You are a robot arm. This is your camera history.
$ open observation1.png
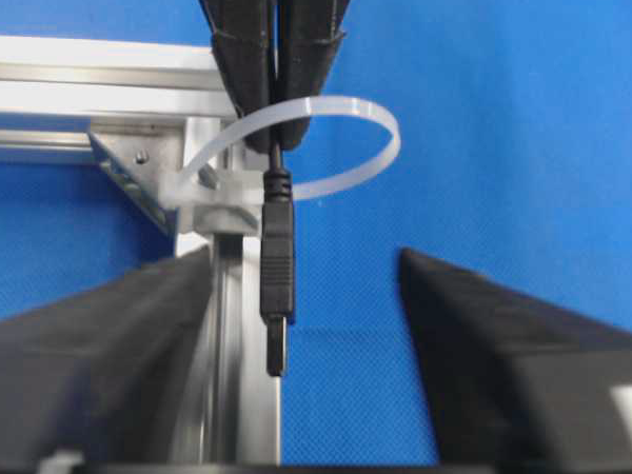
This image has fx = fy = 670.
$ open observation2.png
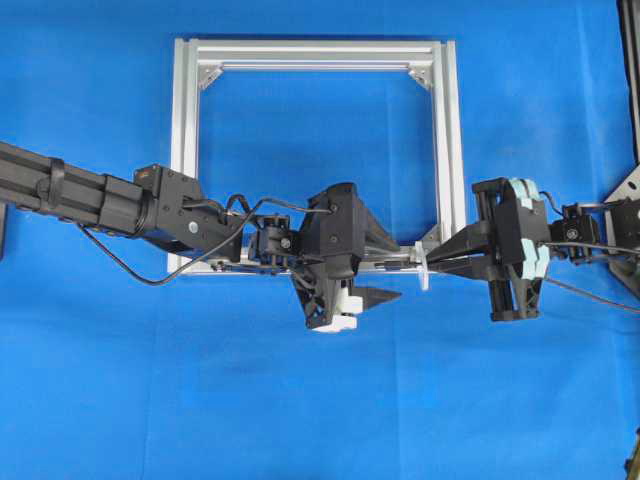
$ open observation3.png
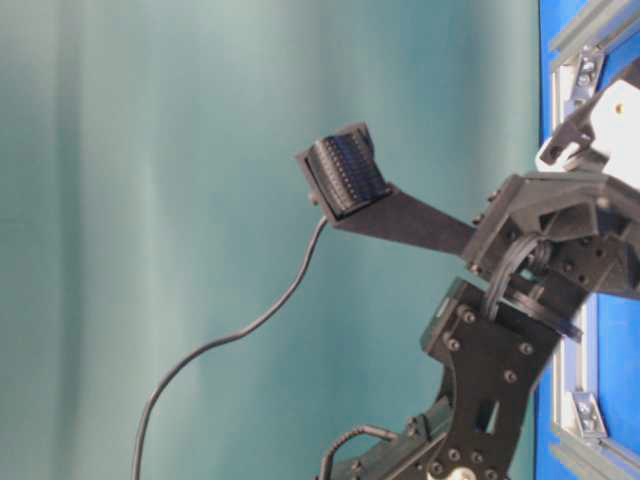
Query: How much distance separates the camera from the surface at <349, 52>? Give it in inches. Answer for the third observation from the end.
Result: 10.6 inches
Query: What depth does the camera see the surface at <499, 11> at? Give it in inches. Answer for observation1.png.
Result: 11.5 inches
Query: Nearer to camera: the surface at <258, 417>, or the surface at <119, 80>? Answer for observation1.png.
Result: the surface at <258, 417>
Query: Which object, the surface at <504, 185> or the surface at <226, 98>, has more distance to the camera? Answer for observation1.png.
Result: the surface at <504, 185>
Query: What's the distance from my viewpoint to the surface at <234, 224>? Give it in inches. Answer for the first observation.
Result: 7.4 inches
